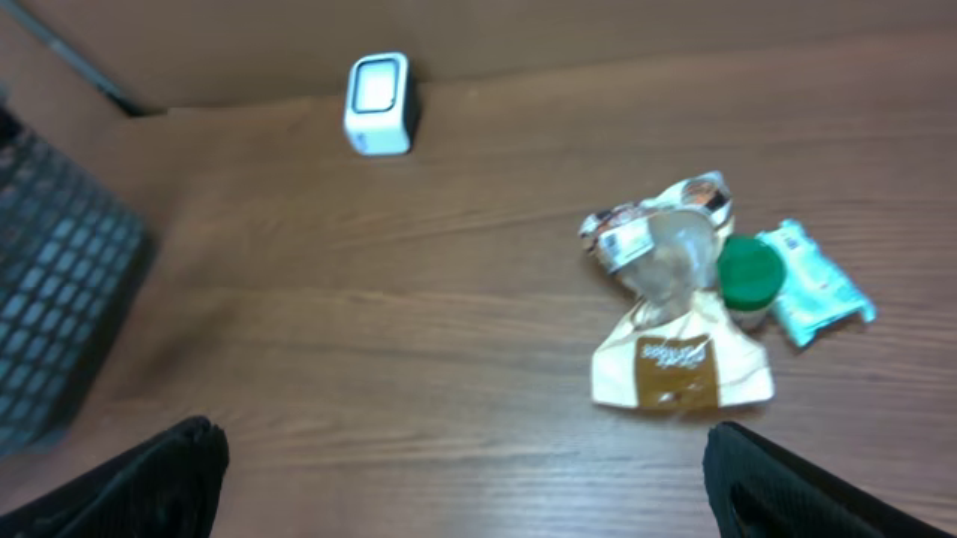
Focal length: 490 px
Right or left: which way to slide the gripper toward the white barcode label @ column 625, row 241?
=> right
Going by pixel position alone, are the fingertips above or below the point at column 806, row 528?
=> above
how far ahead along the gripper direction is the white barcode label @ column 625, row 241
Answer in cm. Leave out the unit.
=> 36.7
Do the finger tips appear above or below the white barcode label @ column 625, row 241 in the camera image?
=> below
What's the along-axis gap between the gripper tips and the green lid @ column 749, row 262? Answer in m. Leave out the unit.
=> 0.318
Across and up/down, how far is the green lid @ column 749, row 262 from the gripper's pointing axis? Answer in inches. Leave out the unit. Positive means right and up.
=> 9.5, -4.0
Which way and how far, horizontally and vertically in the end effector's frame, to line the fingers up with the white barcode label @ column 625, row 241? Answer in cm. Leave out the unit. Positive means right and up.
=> 14.4, -10.1
